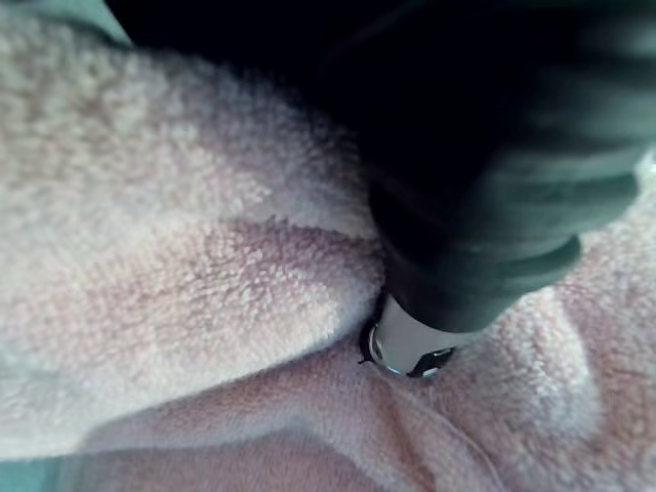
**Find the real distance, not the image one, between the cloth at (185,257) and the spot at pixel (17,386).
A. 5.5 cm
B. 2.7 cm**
A

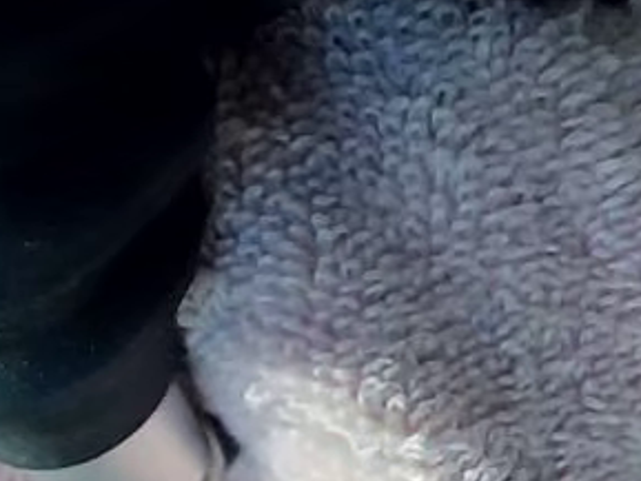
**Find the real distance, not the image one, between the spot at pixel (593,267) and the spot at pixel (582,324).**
0.6 cm.

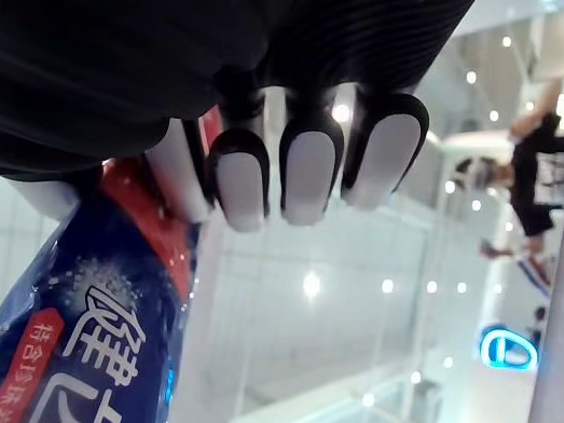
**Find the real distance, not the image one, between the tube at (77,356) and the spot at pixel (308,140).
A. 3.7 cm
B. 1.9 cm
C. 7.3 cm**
C

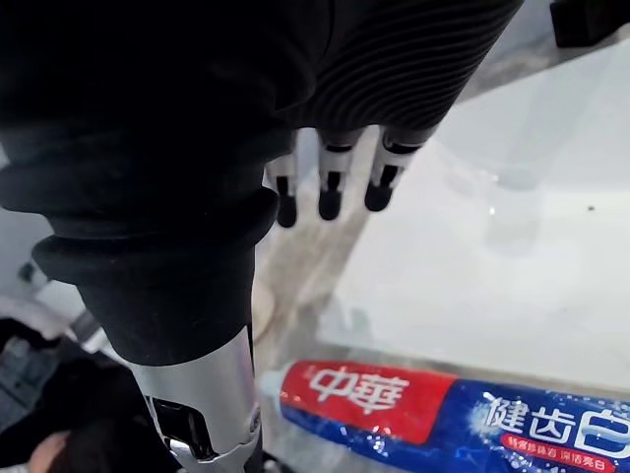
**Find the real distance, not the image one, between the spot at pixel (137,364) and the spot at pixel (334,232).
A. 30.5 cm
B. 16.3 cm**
A

